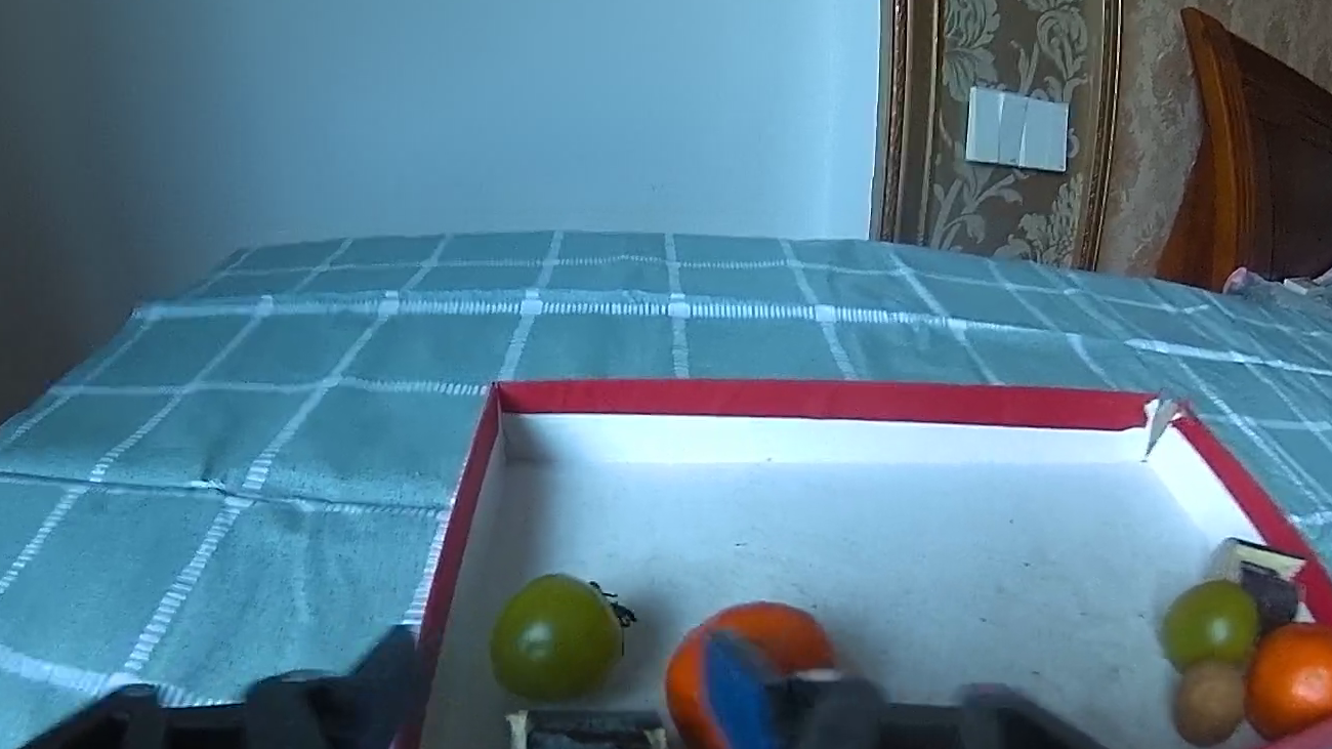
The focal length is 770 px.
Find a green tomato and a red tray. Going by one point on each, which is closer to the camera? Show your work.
Green tomato: at (554, 651), depth: about 19.0 cm
Red tray: at (809, 399), depth: about 29.3 cm
Comparison: 19.0 < 29.3
Closer to the camera: green tomato
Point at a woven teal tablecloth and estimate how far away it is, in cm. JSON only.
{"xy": [174, 524], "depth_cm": 27.9}
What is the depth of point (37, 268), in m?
0.705
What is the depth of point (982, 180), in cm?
76.7
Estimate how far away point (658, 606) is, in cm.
23.5
